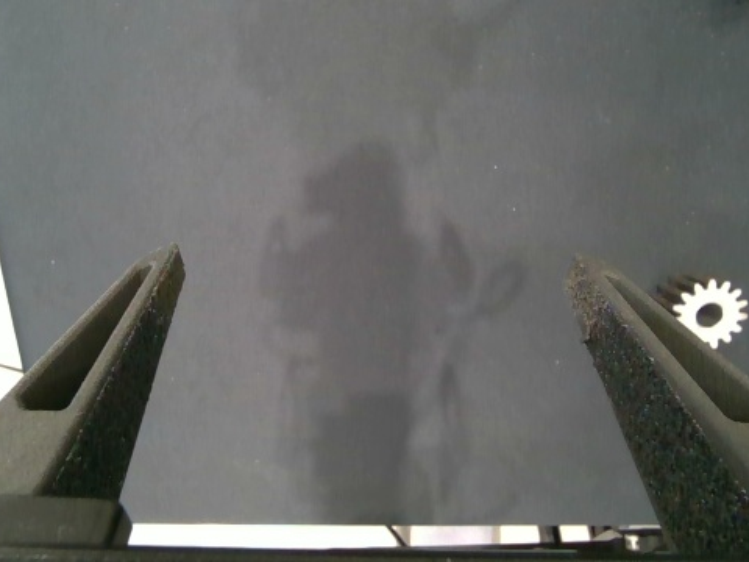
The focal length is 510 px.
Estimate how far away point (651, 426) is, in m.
0.090
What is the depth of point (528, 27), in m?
0.283
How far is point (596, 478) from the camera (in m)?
0.349
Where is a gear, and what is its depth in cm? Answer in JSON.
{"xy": [704, 305], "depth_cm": 29.1}
